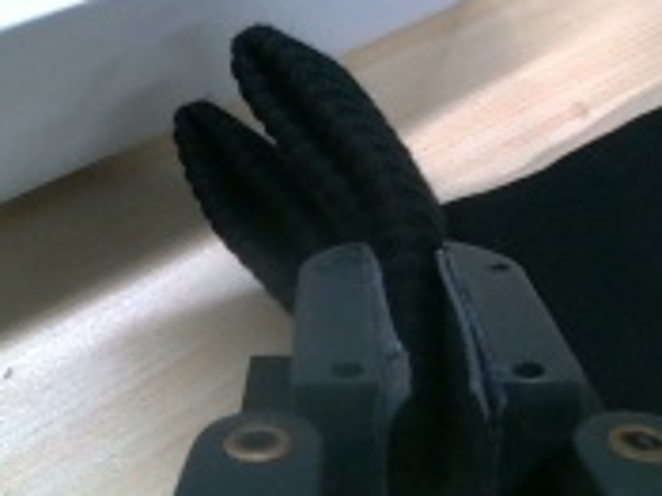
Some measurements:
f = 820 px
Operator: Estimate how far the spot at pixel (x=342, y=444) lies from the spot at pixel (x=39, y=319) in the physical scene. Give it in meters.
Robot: About 0.114 meters.
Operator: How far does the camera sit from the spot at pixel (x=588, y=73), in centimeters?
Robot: Looks like 25.1 centimeters.
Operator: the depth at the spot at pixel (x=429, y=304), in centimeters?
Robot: About 10.7 centimeters.
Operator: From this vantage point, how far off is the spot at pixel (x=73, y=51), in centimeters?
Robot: Around 12.3 centimeters.
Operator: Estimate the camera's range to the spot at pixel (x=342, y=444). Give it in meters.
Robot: 0.077 meters from the camera.
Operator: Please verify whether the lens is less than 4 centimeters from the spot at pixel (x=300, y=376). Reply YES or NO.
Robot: NO
